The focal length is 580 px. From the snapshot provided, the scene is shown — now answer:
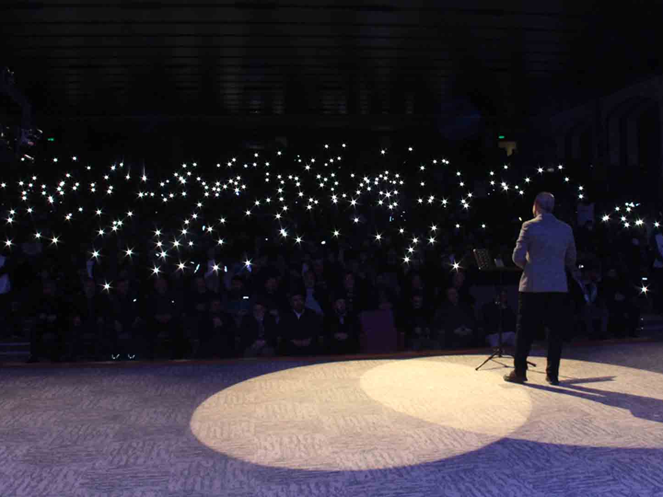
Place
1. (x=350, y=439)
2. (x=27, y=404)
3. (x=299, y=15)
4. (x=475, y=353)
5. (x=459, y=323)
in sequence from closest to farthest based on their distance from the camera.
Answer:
(x=350, y=439)
(x=27, y=404)
(x=475, y=353)
(x=459, y=323)
(x=299, y=15)

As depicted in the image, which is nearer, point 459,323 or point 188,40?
point 459,323

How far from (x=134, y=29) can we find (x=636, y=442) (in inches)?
362

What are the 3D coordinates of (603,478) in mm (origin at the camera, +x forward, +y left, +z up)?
(2384, -1139, -962)

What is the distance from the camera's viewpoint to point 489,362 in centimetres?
502

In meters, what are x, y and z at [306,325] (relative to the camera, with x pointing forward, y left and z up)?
(6.38, 0.27, -0.84)

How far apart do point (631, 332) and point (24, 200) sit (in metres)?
10.2

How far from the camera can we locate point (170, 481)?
2.53m

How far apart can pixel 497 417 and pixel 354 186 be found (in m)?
8.53

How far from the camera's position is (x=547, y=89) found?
13.1m

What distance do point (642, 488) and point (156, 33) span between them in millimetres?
9515

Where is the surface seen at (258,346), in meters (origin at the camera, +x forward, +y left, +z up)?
(6.36, 0.78, -1.06)

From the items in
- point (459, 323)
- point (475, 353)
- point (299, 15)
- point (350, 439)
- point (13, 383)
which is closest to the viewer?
point (350, 439)

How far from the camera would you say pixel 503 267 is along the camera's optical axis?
430 cm

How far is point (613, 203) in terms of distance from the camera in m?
10.8

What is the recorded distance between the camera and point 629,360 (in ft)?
16.1

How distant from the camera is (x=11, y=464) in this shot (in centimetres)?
278

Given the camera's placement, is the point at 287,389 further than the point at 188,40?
No

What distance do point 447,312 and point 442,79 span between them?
23.6 feet

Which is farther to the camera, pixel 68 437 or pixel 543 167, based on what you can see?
pixel 543 167

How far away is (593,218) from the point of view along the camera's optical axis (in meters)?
10.6

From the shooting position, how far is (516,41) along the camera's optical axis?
9816mm

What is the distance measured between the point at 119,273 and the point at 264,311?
2.36 metres
